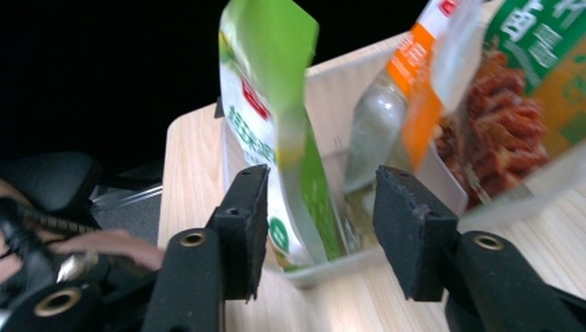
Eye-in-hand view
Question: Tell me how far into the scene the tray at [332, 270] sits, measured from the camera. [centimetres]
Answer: about 21.4 cm

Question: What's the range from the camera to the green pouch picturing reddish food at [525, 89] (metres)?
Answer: about 0.180 m

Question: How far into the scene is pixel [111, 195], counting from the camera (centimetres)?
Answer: about 130.8 cm

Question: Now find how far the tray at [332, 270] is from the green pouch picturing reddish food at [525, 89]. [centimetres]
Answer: about 16.8 cm

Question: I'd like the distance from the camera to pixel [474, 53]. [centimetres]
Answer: about 25.9 cm

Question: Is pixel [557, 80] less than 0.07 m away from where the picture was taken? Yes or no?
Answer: no

